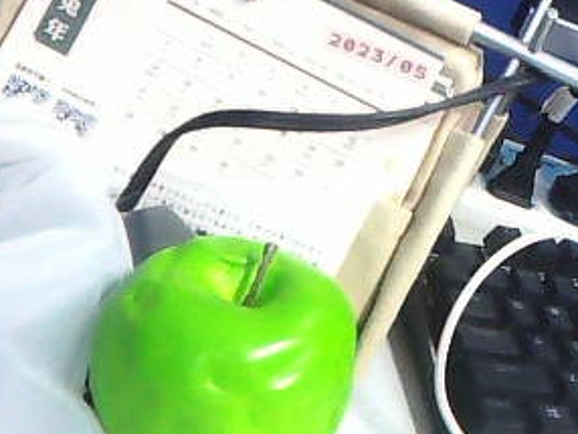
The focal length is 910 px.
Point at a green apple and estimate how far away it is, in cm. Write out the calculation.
Pixel: (221, 370)
Opposite edges: (92, 360), (350, 384)
Size in pixels = sqrt((350 - 92)**2 + (384 - 360)**2) = 259 px
Actual size ~ 7.7 cm
Distance from the camera = focal length * actual size / size in pixels = 910 * 7.7 / 259 = 27.1 cm
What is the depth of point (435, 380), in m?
0.37
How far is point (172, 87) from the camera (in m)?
0.36
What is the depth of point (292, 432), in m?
0.27
